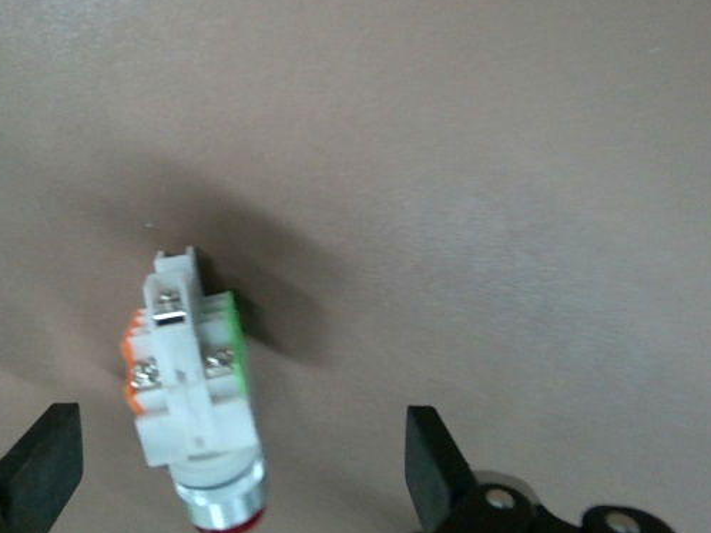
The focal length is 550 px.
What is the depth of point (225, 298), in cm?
16.0
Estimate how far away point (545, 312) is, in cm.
18.7
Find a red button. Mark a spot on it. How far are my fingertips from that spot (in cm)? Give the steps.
Where the fingertips would meet: at (243, 435), depth: about 16.4 cm
Red button: at (193, 405), depth: about 14.3 cm
Forward = object depth - fingertip depth = 14.3 - 16.4 = -2.1 cm
Right of the fingertips: about -1.2 cm
Down from the fingertips: about -1.6 cm
Total distance = sqrt(forward^2 + right^2 + down^2) = sqrt((-2.1)^2 + (-1.2)^2 + (-1.6)^2) = 2.9 cm
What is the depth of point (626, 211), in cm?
18.1
